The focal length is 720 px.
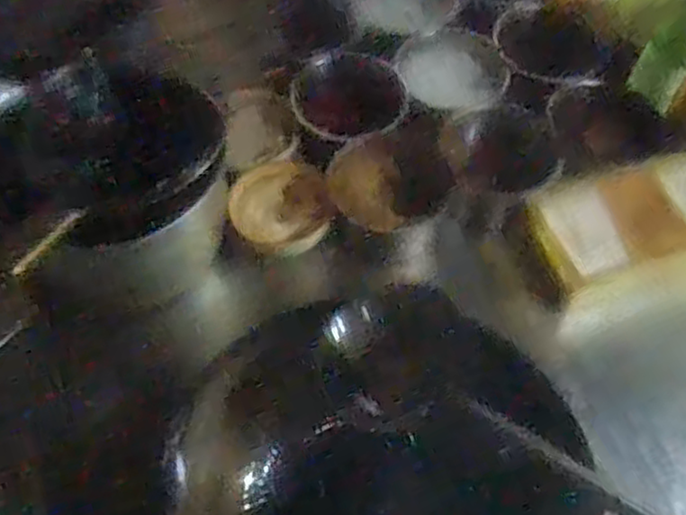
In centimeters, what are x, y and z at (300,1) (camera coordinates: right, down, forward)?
(-4.6, -27.4, 76.7)

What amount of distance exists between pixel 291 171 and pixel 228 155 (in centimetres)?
6.9

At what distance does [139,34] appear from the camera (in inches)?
28.57

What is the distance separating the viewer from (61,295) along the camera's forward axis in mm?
673

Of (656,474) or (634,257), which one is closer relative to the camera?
(656,474)

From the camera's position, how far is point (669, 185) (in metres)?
0.747

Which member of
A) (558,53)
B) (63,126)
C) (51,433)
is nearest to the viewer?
(51,433)

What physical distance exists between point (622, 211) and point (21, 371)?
23.52 inches

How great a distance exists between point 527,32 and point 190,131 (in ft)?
1.289

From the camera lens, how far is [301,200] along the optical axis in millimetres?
760

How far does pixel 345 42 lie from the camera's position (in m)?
0.796

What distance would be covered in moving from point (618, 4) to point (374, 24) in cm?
28.3

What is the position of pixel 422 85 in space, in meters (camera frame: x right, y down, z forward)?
(0.092, -0.197, 0.823)

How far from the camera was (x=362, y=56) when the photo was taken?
2.639 feet

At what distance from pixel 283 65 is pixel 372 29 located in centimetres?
11.5

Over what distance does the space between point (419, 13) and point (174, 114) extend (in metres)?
0.298

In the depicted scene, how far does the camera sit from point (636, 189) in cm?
74.0

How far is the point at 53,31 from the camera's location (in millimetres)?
704

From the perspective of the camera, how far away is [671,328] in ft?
2.315

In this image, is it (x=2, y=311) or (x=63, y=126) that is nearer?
(x=2, y=311)

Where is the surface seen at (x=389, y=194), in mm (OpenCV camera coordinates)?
(49, -68, 763)

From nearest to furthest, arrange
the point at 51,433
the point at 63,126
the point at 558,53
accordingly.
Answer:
the point at 51,433
the point at 63,126
the point at 558,53

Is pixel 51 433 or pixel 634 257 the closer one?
pixel 51 433
